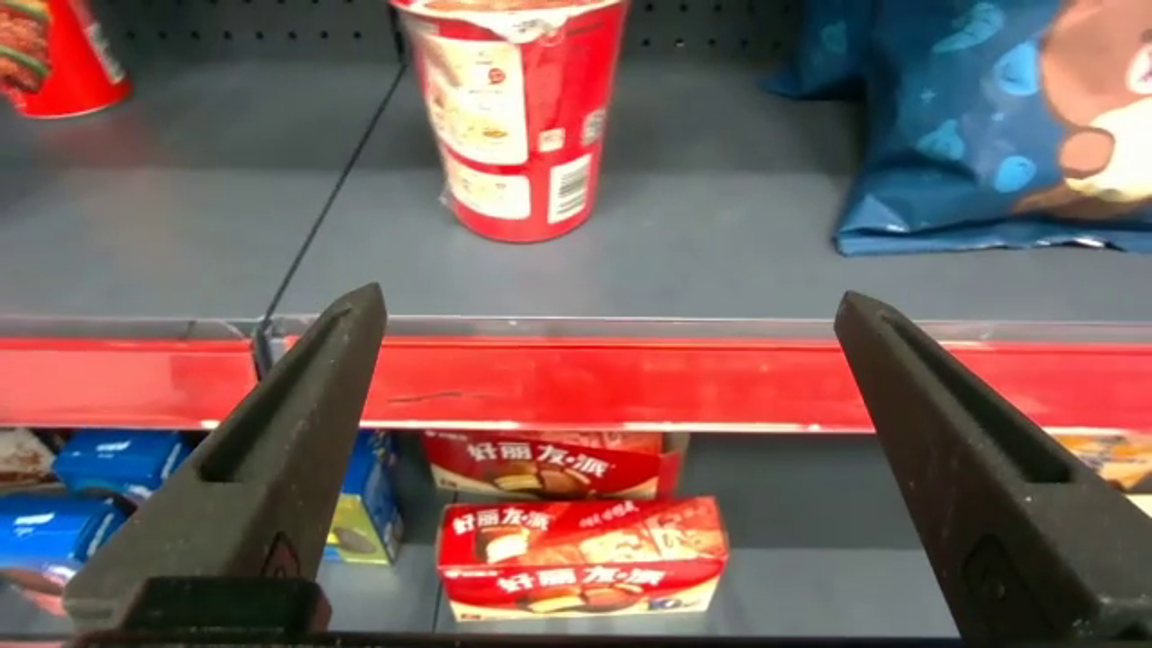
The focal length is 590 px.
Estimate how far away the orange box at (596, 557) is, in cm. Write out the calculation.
Actual size ≈ 25.1 cm
Edge pixels: (438, 563), (727, 553)
Apparent size = √((727 − 438)² + (563 − 553)²) = 289 px
Distance from the camera = focal length × actual size / apparent size = 590 × 25.1 / 289 = 51.2 cm
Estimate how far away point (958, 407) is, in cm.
8.9
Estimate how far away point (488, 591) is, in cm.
52.0
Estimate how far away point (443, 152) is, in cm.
26.8
